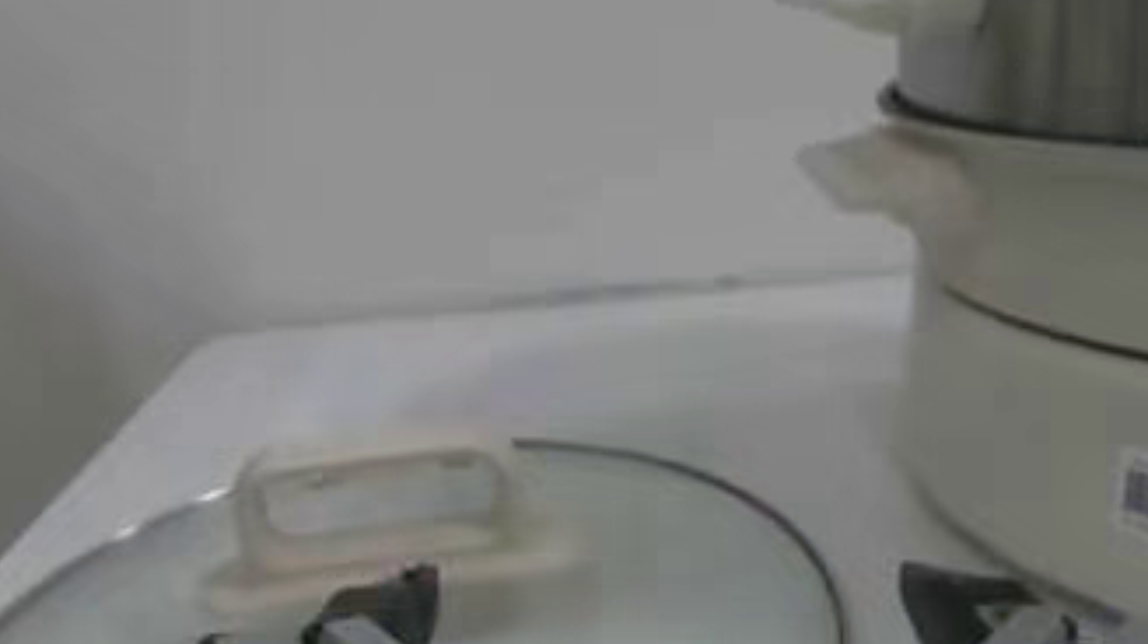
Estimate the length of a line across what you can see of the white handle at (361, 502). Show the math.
Real size ≈ 8.7 cm
Opposite edges: (237, 519), (521, 481)
Apparent size = √((521 − 237)² + (519 − 481)²) = 287 px
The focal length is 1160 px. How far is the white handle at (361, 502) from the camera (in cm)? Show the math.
Distance from the camera = focal length × real size / apparent size = 1160 × 8.7 / 287 = 35.2 cm
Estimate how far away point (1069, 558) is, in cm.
33.6
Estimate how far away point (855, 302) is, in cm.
68.1
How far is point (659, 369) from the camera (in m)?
0.60
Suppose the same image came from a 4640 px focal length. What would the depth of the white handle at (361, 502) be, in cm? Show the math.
Distance from the camera = focal length × real size / apparent size = 4640 × 8.7 / 287 = 140.7 cm
